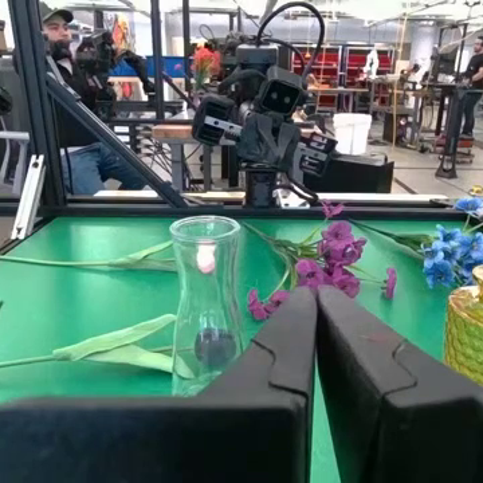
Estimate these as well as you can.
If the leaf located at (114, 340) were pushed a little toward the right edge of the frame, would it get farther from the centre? no
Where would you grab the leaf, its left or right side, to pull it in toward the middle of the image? right
